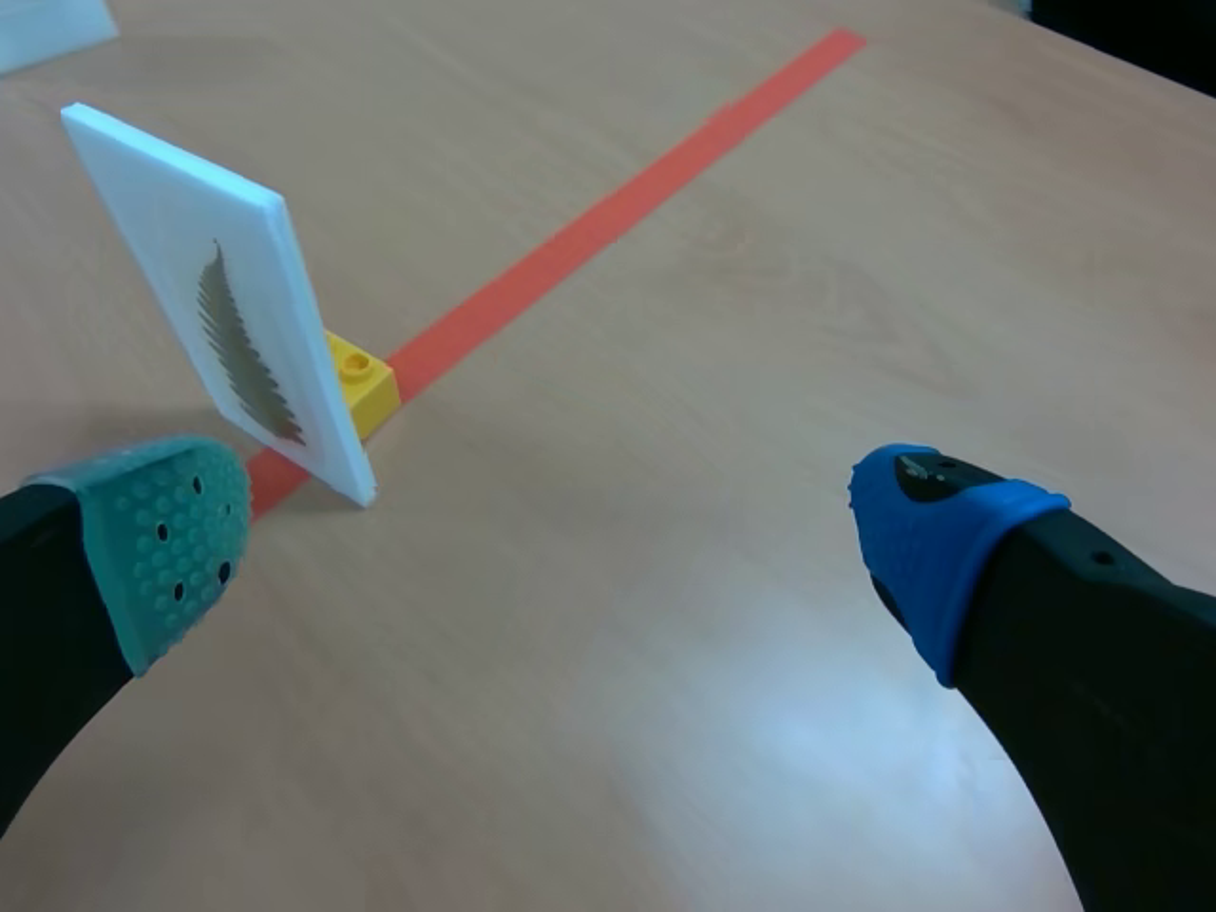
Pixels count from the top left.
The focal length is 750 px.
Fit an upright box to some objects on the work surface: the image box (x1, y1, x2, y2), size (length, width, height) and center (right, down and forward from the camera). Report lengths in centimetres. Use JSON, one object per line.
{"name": "white plastic object", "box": [61, 104, 376, 505], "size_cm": [6.7, 1.6, 10.8], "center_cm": [-10.0, -3.2, 20.5]}

